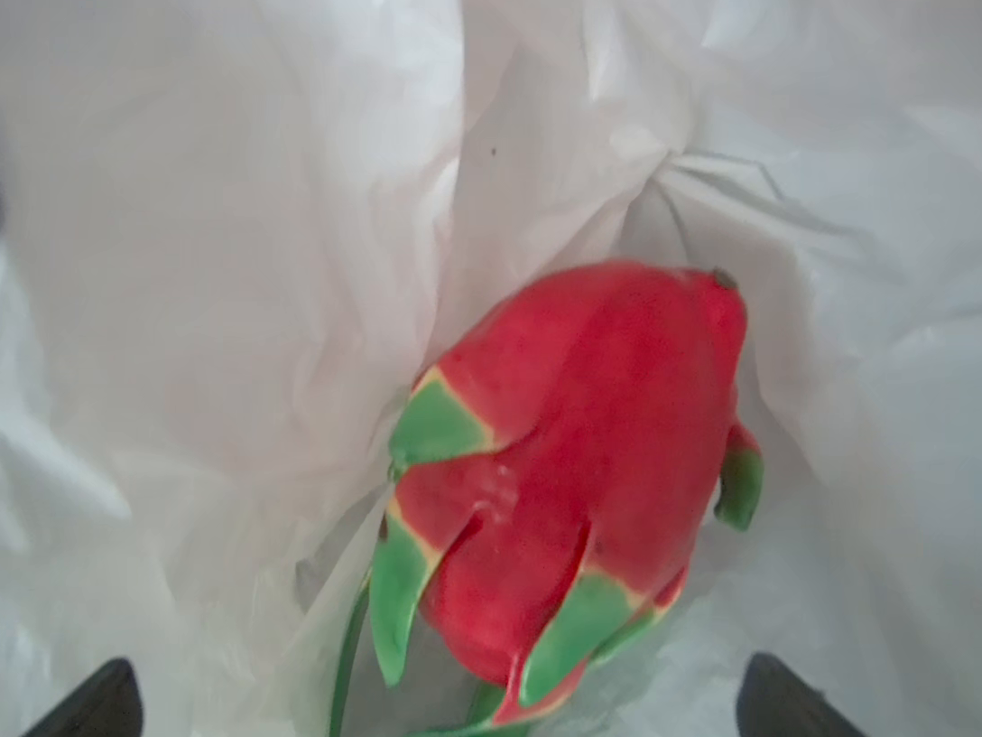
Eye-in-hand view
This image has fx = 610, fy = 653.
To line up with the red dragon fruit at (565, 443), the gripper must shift right.
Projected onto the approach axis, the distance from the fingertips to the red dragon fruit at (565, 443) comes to 0.058 m.
